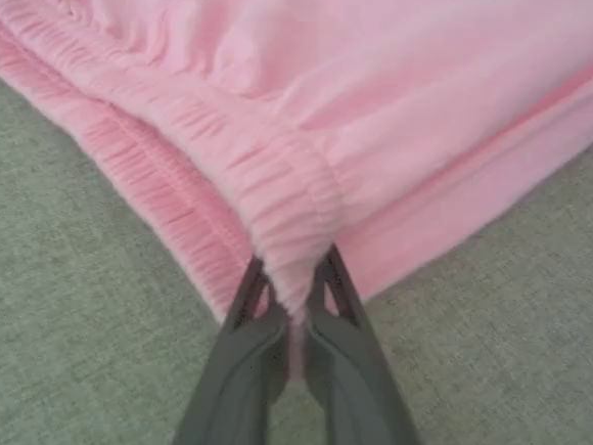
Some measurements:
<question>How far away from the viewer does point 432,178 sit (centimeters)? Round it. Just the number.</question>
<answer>16</answer>
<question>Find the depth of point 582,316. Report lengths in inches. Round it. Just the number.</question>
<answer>6</answer>
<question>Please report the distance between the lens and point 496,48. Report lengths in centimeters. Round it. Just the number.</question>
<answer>19</answer>
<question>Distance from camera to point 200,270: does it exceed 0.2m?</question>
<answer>No.</answer>
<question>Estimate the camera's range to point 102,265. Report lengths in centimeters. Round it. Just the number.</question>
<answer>14</answer>
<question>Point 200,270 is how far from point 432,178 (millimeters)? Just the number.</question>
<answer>80</answer>
